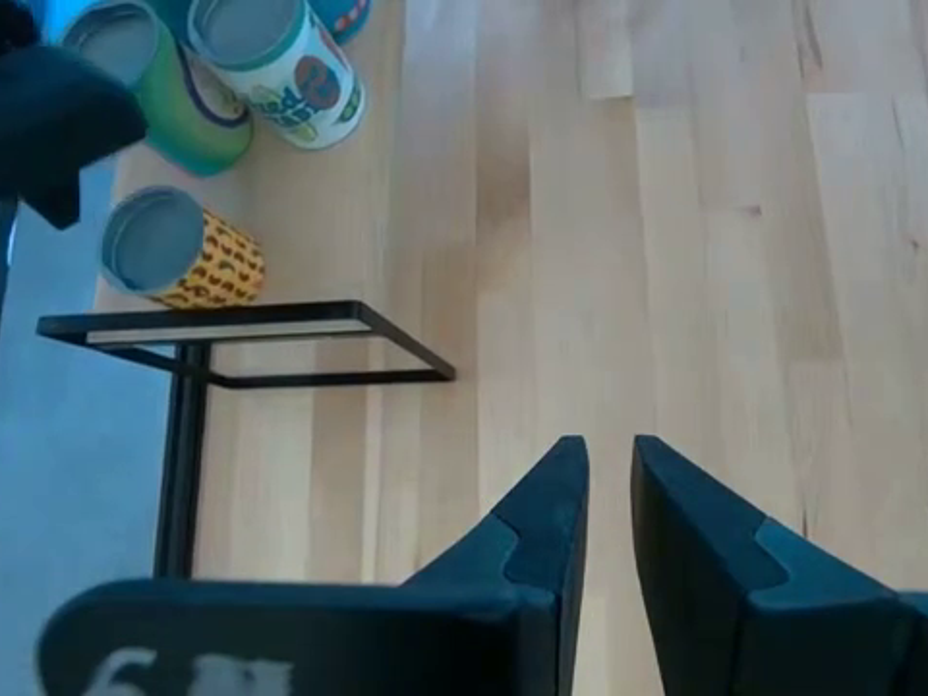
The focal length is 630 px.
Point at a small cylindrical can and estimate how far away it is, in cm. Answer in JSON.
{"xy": [180, 260], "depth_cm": 34.3}
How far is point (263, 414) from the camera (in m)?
0.527
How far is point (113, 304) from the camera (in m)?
0.396
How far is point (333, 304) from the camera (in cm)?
33.9
